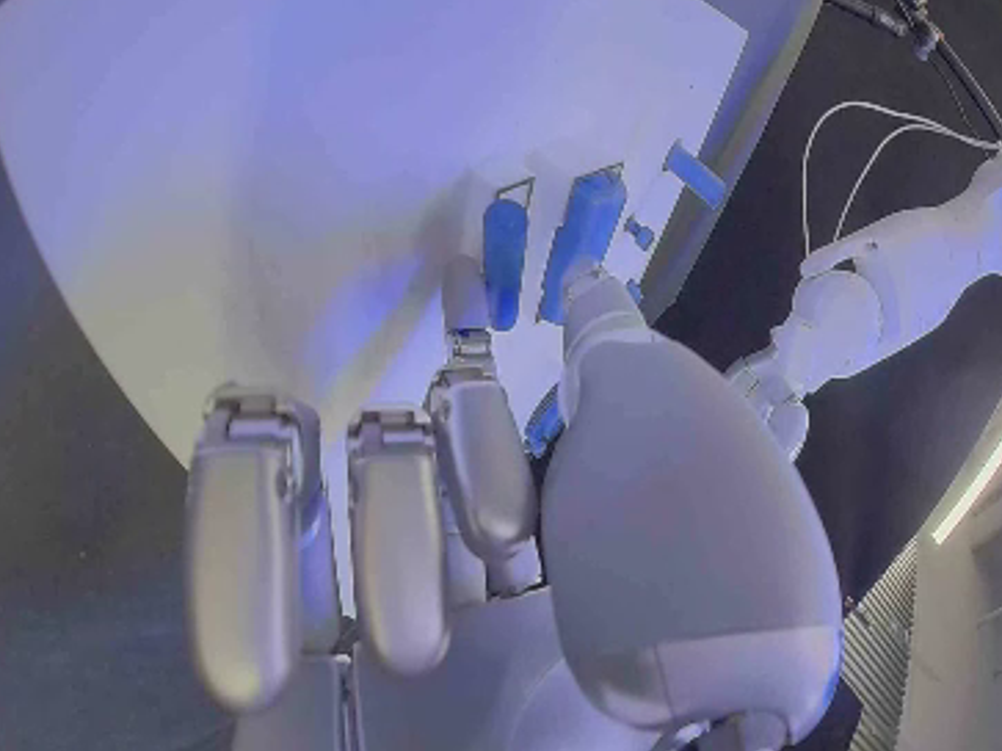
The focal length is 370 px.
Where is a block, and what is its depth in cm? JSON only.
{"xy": [581, 241], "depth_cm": 15.0}
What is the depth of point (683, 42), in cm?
16.7
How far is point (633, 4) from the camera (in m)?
0.122
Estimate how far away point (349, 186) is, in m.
0.084
